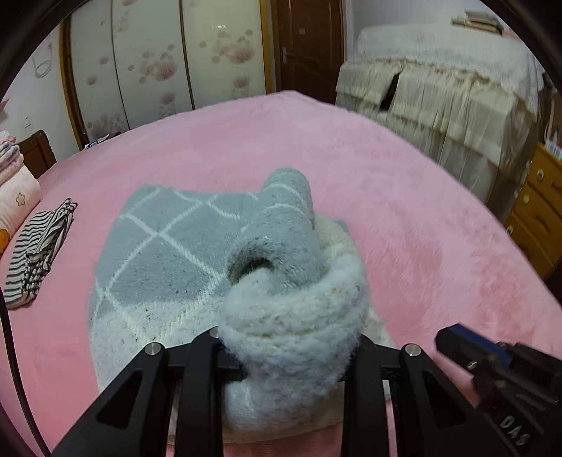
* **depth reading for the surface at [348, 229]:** 24.5 centimetres
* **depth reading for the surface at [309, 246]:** 9.1 centimetres
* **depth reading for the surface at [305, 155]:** 39.9 centimetres
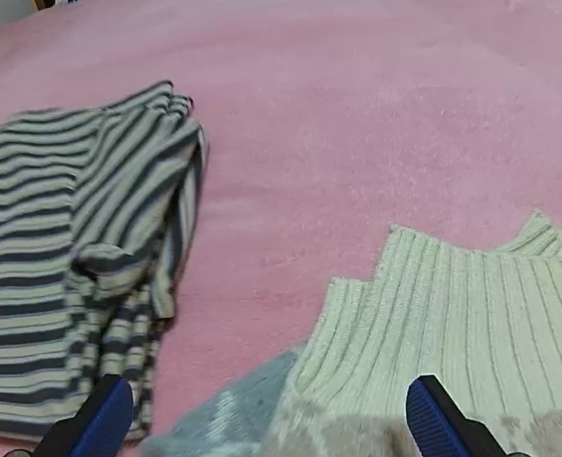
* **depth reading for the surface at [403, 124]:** 30.8 centimetres
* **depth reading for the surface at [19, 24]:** 109.5 centimetres
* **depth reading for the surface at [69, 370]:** 15.0 centimetres
